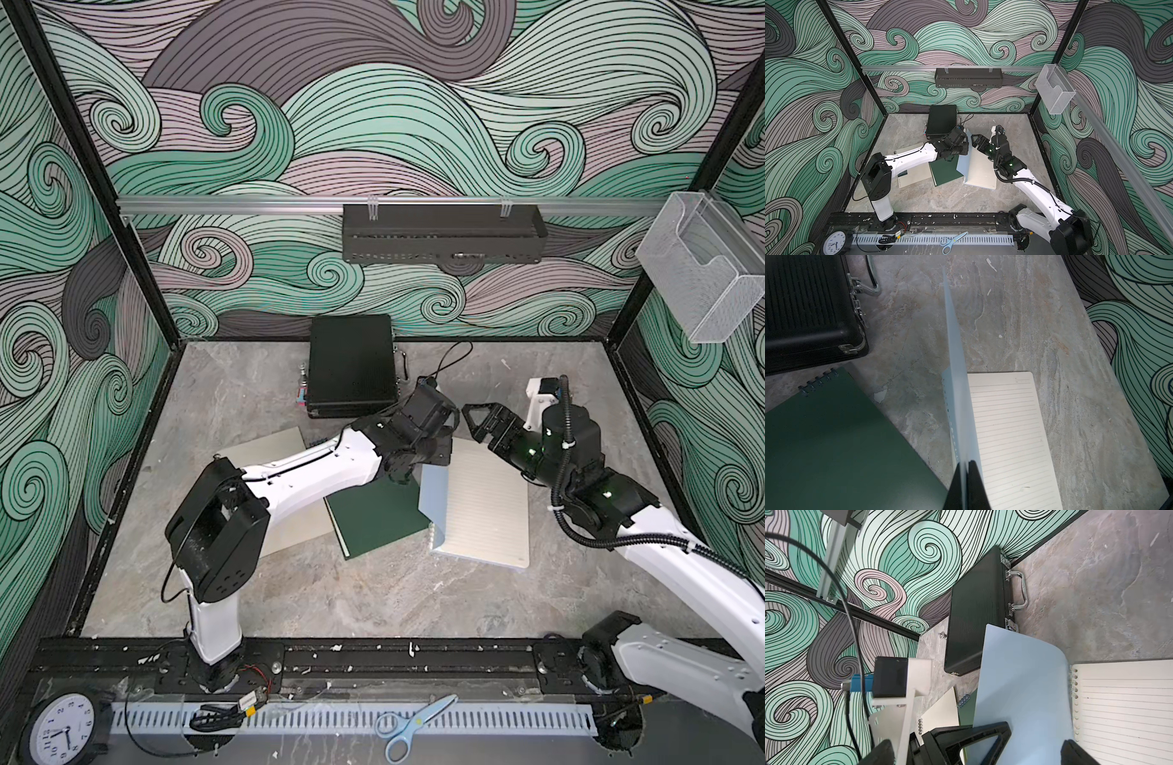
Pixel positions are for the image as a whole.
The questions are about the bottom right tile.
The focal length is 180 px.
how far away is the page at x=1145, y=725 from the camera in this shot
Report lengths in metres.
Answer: ~0.209 m.
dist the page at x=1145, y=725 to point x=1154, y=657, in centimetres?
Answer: ~8.1 cm.
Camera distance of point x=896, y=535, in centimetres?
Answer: ~50.2 cm.
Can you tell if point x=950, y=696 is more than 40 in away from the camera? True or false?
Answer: False.
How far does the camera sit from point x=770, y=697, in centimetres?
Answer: ~53.5 cm.
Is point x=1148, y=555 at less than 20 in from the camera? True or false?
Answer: True.
